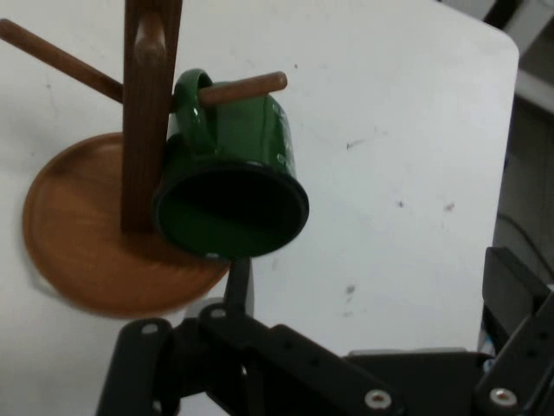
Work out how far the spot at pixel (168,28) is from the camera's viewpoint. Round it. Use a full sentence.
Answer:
Along the camera's viewing axis, the spot at pixel (168,28) is 22 centimeters out.
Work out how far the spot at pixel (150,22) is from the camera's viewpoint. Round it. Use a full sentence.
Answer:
Along the camera's viewing axis, the spot at pixel (150,22) is 19 centimeters out.
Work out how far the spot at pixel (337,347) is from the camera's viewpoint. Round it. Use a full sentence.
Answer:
Along the camera's viewing axis, the spot at pixel (337,347) is 37 centimeters out.
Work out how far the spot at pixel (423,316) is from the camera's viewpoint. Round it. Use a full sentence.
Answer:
Along the camera's viewing axis, the spot at pixel (423,316) is 40 centimeters out.
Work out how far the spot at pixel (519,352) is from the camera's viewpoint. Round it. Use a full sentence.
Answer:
Along the camera's viewing axis, the spot at pixel (519,352) is 11 centimeters out.
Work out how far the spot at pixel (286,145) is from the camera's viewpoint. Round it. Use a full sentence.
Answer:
Along the camera's viewing axis, the spot at pixel (286,145) is 31 centimeters out.
